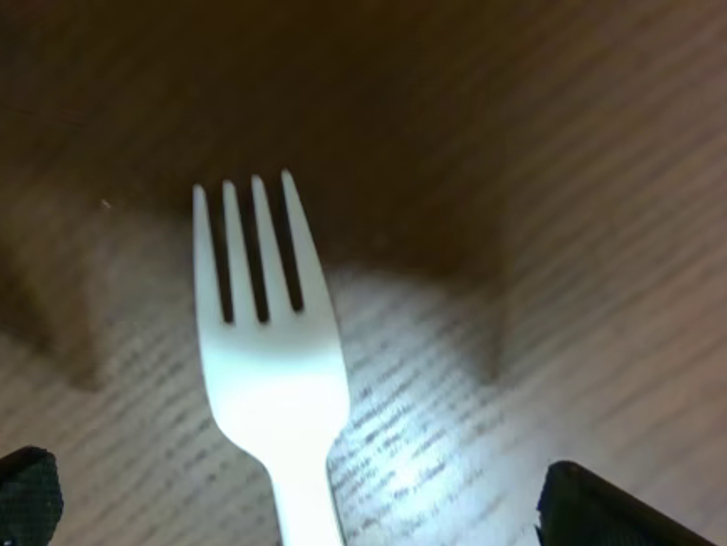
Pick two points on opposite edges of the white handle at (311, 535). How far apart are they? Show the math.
Physical span ≈ 1.3 cm
Endpoints: (281, 542), (339, 530)
Apparent span = sqrt((339 - 281)^2 + (542 - 530)^2) = 59 px
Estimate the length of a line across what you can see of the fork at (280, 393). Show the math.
Physical span ≈ 2.5 cm
Endpoints: (211, 406), (346, 381)
Apparent span = sqrt((346 - 211)^2 + (406 - 381)^2) = 137 px
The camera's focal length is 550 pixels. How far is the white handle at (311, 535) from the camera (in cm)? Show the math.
Depth = focal length * physical span / apparent span = 550 * 1.3 / 59 = 12.1 cm
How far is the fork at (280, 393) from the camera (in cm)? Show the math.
Depth = focal length * physical span / apparent span = 550 * 2.5 / 137 = 10.0 cm
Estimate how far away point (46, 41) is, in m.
0.087
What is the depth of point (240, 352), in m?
0.096
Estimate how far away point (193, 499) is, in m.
0.120
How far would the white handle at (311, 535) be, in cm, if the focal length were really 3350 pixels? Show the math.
Depth = focal length * physical span / apparent span = 3350 * 1.3 / 59 = 73.8 cm
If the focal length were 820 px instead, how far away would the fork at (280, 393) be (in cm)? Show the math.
Depth = focal length * physical span / apparent span = 820 * 2.5 / 137 = 15.0 cm
